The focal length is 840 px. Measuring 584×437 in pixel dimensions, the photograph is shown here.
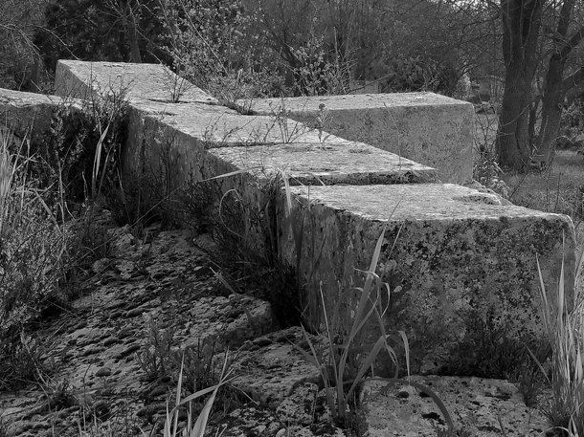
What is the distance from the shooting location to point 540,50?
14.8 metres

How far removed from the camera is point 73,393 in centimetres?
218

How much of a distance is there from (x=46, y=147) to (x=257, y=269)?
6.01 ft

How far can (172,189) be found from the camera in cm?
361

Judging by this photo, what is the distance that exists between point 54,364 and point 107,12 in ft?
35.3

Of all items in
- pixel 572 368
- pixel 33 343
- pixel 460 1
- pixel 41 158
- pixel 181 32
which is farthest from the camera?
pixel 460 1

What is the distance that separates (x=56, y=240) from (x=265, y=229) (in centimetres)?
86

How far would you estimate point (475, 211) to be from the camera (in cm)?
205

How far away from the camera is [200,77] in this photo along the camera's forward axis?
5.52 metres

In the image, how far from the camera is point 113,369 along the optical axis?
2.34 metres

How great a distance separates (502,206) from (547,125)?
45.2 feet

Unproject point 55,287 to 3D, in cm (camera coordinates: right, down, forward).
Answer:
(-80, 23, 288)

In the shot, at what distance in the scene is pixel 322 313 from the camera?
86.7 inches

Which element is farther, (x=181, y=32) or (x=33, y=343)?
(x=181, y=32)

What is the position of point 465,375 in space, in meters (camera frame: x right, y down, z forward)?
(0.41, 0.37, 2.04)

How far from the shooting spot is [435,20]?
14.4 m

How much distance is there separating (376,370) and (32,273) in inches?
52.4

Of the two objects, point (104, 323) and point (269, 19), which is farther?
point (269, 19)

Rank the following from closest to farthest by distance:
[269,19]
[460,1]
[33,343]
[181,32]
[33,343] → [181,32] → [460,1] → [269,19]

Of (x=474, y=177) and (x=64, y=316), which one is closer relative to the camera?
(x=64, y=316)

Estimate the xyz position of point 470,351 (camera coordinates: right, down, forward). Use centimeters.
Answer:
(42, 32, 203)

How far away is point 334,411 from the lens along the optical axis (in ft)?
6.12

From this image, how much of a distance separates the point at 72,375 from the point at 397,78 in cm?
1613
